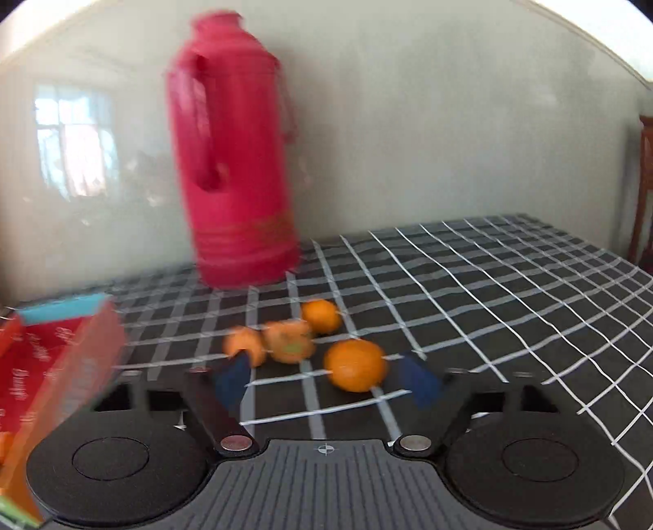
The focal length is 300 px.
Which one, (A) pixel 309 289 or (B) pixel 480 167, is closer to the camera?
(A) pixel 309 289

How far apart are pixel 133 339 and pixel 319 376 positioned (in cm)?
21.4

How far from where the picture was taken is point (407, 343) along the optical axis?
0.813 ft

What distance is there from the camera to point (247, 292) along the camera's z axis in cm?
35.5

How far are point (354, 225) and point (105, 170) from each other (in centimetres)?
45.0

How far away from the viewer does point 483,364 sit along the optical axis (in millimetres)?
211

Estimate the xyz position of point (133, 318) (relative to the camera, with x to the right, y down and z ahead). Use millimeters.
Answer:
(-236, 45, 321)

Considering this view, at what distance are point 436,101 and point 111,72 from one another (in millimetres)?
571

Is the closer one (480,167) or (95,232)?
(95,232)

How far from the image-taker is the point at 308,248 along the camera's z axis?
46.2cm

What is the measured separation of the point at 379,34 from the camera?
38.1 centimetres

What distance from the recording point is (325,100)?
1.379ft

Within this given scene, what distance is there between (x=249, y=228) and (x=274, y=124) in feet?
0.427

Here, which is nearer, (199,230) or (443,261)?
(199,230)

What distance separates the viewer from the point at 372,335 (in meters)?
0.262

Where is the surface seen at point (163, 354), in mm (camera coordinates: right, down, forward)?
(-157, 70, 259)

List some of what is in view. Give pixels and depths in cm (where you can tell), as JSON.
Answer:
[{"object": "red tray", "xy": [61, 359]}, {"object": "biggest orange", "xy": [355, 370], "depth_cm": 19.1}, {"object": "desk", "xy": [510, 285], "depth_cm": 30.8}, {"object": "red flask", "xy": [233, 155], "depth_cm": 30.1}]

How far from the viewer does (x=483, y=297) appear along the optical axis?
0.966 ft
